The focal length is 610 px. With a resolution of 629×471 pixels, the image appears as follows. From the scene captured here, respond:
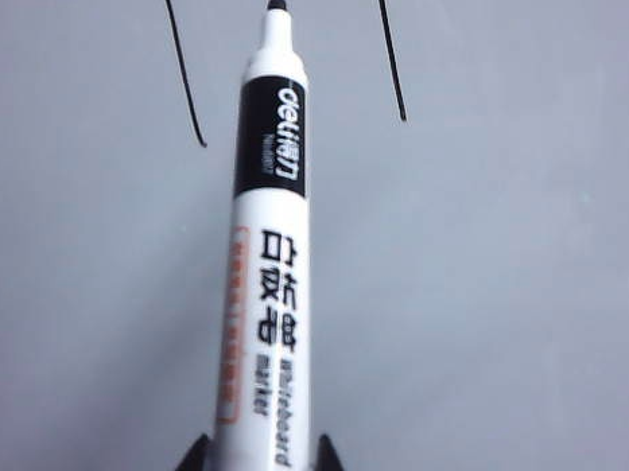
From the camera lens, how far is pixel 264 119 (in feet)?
0.41

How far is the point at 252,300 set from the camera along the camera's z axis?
105mm

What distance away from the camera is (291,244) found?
0.11 meters

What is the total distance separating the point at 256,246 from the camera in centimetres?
11.0

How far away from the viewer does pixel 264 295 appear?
4.15 inches

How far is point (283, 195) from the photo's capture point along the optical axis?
116 mm
